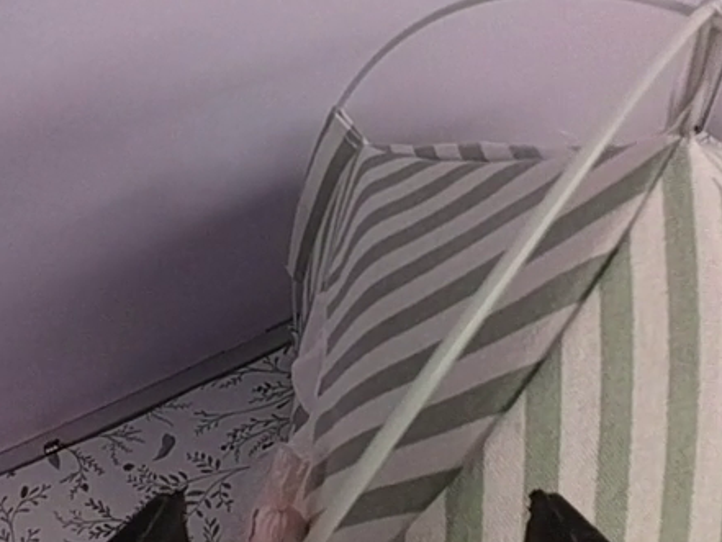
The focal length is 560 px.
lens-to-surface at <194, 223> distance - 0.411 metres
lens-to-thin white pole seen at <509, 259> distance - 0.135 metres
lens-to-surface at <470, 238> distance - 0.162 metres
